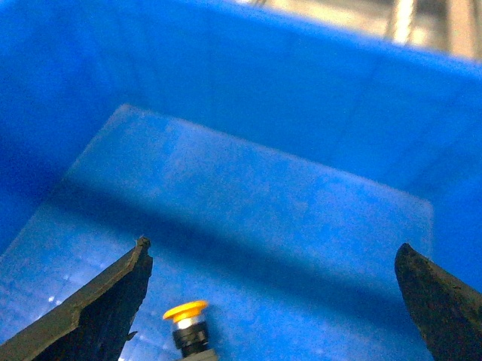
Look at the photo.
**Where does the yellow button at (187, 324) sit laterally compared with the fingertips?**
It comes to 5.8cm left.

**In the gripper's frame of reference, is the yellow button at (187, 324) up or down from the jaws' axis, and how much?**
Go 14.6cm down.

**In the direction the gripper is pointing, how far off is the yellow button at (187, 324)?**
About 7.9cm, forward only.

